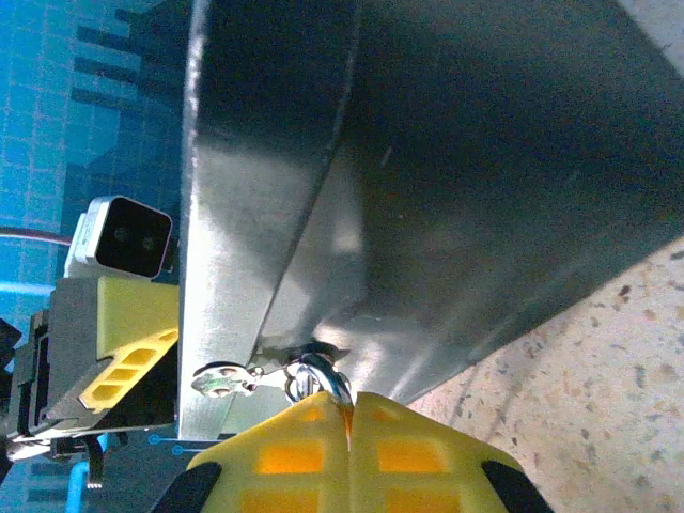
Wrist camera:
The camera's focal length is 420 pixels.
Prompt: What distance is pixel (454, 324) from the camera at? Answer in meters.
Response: Its depth is about 0.091 meters.

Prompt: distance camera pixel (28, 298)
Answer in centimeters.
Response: Around 61.5 centimeters.

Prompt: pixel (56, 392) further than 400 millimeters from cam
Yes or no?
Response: No

